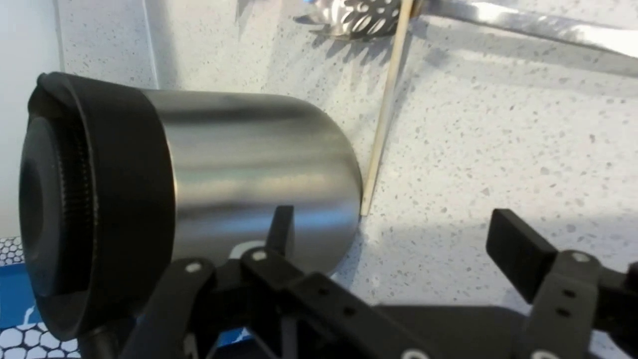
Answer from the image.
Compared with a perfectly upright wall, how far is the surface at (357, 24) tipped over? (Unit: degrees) 75
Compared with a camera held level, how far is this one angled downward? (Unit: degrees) 48
